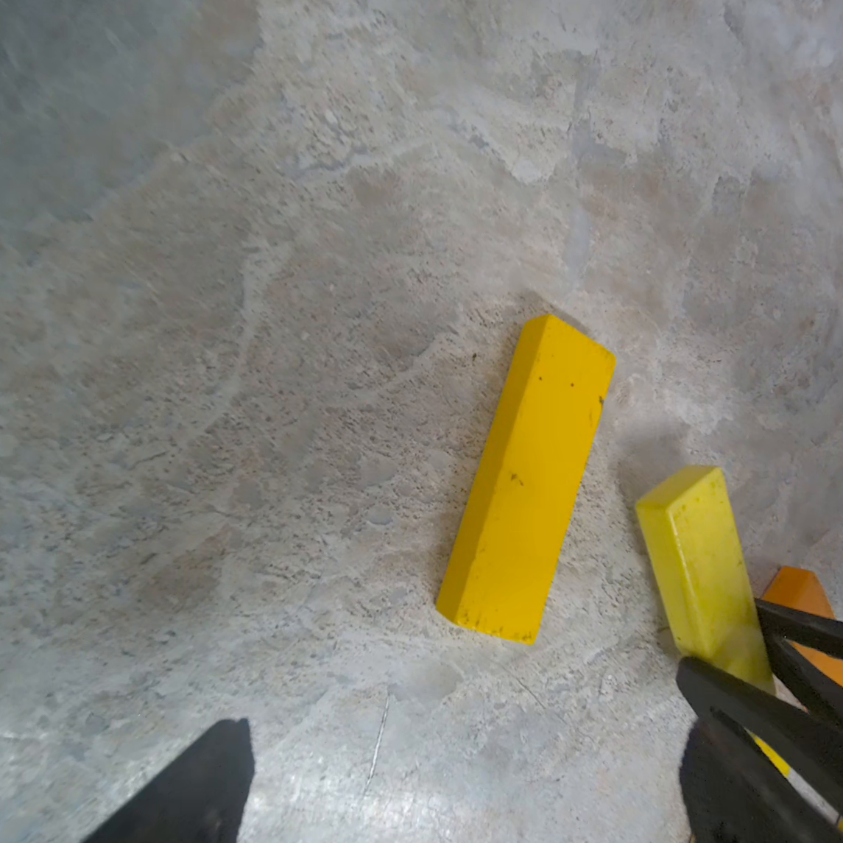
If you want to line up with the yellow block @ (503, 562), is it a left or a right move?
Right
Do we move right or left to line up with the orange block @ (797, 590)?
Right
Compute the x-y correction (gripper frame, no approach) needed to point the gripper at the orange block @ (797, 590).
13.9 centimeters to the right and 5.3 centimeters down
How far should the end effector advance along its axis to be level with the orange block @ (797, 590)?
9.8 centimeters
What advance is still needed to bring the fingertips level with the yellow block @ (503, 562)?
4.9 centimeters
